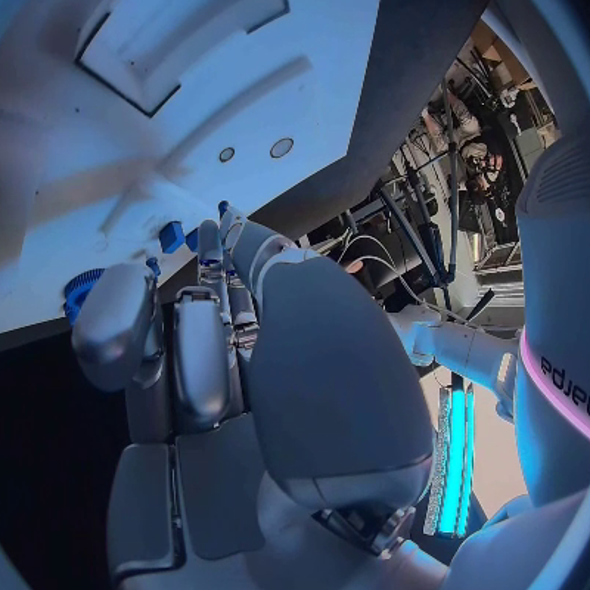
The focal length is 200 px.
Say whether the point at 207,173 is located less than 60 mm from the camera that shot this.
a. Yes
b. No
b. No
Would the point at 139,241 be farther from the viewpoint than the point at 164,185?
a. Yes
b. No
a. Yes
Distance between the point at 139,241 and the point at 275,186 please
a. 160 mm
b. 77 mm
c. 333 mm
a. 160 mm
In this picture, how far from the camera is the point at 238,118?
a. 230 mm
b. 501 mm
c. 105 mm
c. 105 mm
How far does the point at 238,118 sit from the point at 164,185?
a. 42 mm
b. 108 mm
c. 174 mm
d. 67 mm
d. 67 mm
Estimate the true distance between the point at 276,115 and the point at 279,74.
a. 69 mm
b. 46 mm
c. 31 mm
c. 31 mm
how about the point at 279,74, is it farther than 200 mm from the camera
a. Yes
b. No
b. No
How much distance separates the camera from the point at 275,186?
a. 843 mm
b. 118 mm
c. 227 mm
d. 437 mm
c. 227 mm
